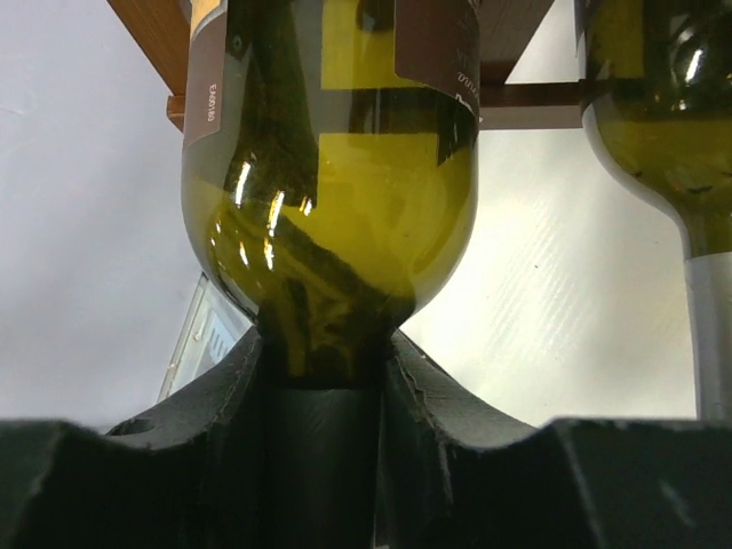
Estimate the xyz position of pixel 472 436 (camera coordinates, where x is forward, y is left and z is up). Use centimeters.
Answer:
(6.8, -1.4, -2.2)

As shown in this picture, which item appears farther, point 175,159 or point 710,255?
point 175,159

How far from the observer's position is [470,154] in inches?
4.60

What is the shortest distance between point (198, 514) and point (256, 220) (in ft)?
0.19

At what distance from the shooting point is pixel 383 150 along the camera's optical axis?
0.333ft

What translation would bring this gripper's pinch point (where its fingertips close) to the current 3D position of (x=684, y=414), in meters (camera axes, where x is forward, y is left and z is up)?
(0.051, -0.136, -0.037)

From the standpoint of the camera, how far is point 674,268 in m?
0.21

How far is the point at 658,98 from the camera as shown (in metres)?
0.12

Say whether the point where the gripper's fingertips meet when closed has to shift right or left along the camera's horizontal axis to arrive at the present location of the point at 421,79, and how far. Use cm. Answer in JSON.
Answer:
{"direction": "right", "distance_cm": 2.4}

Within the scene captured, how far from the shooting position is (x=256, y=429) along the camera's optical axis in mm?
106

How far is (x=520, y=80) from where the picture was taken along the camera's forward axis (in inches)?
10.55

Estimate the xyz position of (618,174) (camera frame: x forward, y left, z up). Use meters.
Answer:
(0.145, -0.071, 0.028)

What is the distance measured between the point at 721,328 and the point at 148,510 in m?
0.13

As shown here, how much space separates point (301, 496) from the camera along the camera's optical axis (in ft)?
0.35

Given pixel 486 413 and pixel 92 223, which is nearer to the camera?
pixel 486 413

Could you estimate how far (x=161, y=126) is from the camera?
418 mm

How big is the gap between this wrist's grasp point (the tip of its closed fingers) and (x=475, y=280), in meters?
0.15

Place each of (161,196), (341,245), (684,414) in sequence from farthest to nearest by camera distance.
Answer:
(161,196)
(684,414)
(341,245)

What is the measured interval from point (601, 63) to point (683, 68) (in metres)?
0.02

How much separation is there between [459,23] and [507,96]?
0.185 ft

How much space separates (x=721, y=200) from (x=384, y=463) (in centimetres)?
10.1

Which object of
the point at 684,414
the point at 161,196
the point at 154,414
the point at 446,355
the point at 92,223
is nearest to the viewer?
the point at 154,414

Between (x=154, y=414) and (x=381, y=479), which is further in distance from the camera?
(x=381, y=479)

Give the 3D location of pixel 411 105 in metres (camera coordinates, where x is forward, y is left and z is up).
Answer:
(0.102, -0.009, 0.035)

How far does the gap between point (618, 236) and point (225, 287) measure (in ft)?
0.60

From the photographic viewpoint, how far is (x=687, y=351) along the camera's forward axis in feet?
0.66

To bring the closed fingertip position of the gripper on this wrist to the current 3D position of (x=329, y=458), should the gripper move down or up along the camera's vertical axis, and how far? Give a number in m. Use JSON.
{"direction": "down", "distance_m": 0.023}
